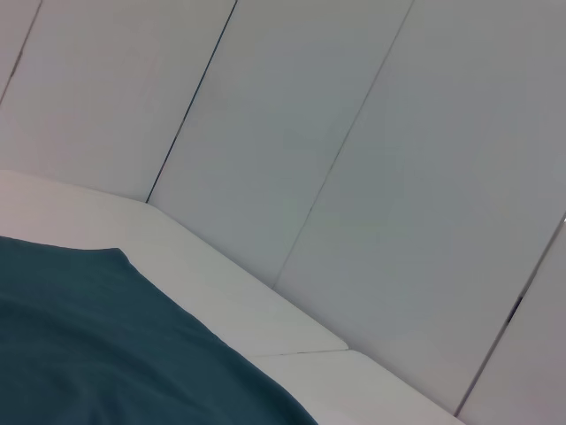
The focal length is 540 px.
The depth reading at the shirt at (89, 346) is 501mm.
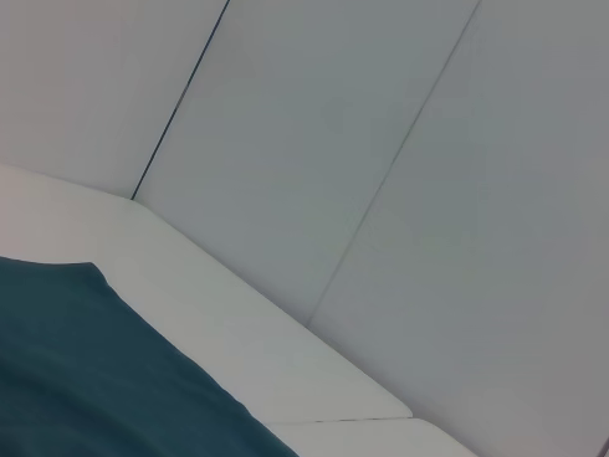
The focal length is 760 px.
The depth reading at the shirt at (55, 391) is 507mm.
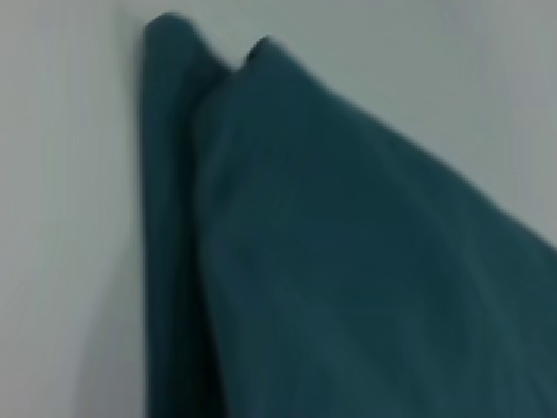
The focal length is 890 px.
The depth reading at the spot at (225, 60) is 377mm.
